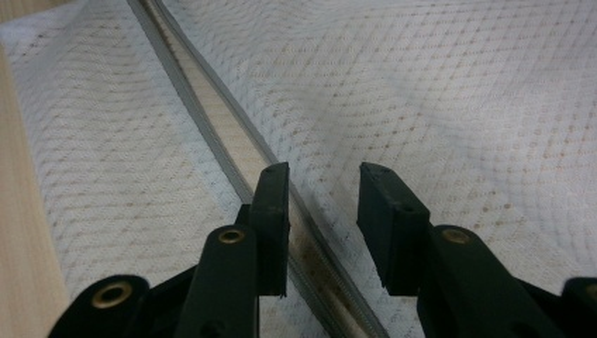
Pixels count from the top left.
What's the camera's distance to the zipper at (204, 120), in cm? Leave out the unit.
14.7
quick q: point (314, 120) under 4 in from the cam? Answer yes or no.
No.
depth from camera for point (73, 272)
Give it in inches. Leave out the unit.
4.6
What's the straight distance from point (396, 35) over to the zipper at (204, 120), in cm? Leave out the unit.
10.4
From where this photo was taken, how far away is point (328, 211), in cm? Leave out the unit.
10.7
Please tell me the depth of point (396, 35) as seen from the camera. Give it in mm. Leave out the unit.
153
